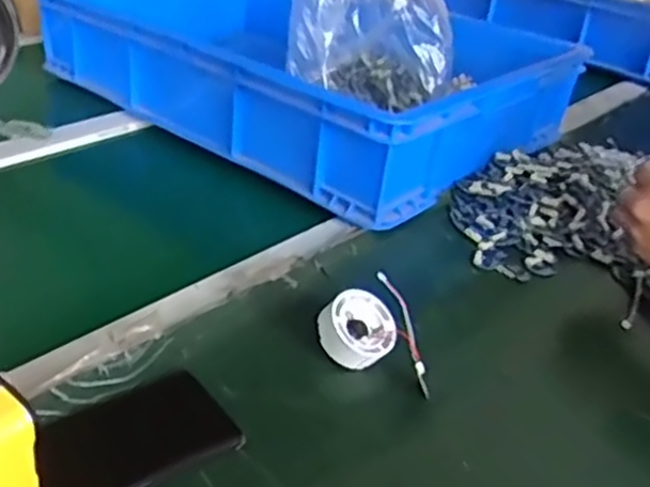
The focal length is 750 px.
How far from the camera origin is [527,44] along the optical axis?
105.2 cm

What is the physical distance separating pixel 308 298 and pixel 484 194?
0.916ft

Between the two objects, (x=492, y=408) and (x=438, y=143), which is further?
(x=438, y=143)

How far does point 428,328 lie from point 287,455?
19.6 centimetres

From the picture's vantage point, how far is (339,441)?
499mm

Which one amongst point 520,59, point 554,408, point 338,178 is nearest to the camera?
point 554,408

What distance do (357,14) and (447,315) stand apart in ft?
1.259

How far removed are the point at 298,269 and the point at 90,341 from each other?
0.196m

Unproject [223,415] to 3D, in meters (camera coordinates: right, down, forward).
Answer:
(-0.068, 0.114, 0.490)

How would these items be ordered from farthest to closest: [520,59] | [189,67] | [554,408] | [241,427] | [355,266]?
1. [520,59]
2. [189,67]
3. [355,266]
4. [554,408]
5. [241,427]

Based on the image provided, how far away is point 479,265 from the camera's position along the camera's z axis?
28.30 inches

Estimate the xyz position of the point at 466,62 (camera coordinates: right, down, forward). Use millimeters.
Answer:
(204, -266, 1127)

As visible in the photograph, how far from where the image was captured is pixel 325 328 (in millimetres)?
557

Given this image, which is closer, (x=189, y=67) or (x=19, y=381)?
(x=19, y=381)

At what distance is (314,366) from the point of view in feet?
1.849

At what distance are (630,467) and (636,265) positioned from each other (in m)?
0.239

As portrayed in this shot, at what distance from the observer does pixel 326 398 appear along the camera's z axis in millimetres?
539

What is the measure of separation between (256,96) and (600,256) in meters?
0.377

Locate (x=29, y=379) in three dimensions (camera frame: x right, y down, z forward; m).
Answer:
(-0.199, 0.092, 0.485)

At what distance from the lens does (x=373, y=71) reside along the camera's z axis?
93.4 centimetres

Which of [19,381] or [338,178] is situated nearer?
[19,381]

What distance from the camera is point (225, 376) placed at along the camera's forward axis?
52.9 cm

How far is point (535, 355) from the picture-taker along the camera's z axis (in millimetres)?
644
